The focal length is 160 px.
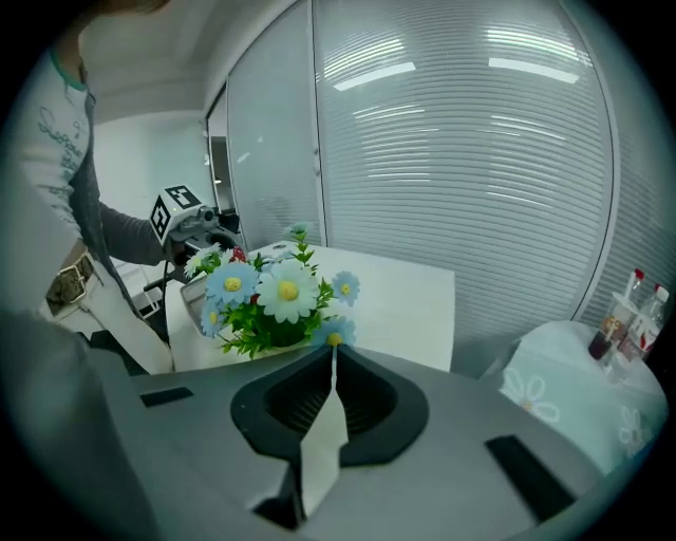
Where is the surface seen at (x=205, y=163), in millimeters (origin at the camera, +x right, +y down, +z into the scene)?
(-1805, -1432, 1563)

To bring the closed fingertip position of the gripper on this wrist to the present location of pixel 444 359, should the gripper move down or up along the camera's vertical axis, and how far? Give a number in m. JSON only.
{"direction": "down", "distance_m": 0.080}

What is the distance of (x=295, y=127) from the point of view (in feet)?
2.10

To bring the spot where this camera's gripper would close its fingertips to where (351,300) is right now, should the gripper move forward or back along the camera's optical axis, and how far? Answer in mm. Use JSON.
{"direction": "forward", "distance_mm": 54}

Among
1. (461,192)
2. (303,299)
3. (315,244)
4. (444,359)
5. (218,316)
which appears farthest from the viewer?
(315,244)

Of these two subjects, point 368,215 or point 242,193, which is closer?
point 368,215

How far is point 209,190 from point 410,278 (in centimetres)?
261.2

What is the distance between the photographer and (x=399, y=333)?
248mm

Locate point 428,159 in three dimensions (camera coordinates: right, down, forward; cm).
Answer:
(28.6, -34.9, 41.2)

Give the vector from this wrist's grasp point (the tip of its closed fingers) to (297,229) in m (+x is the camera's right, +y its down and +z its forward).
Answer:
(-0.039, -0.096, 0.067)

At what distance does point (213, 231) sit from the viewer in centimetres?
23.6

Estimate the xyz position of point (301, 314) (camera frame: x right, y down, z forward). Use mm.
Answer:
(-21, 26, 88)

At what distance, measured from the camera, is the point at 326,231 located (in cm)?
77.3

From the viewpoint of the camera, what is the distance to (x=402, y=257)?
23.76 inches

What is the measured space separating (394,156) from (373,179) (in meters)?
0.11

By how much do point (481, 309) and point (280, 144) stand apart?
4.042 ft

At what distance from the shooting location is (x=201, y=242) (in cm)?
20.2

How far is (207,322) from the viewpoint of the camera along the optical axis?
0.12 m

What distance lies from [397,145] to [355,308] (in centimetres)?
54.4

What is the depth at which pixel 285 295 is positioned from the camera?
89 mm

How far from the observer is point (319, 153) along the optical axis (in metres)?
0.62

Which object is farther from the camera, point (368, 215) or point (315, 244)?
point (315, 244)

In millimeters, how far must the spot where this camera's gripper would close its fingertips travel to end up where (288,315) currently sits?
39

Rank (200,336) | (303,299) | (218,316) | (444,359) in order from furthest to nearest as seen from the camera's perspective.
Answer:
1. (200,336)
2. (444,359)
3. (218,316)
4. (303,299)

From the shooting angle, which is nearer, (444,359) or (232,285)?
(232,285)

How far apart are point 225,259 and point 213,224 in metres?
0.19

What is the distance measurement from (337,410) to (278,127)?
3.795 feet
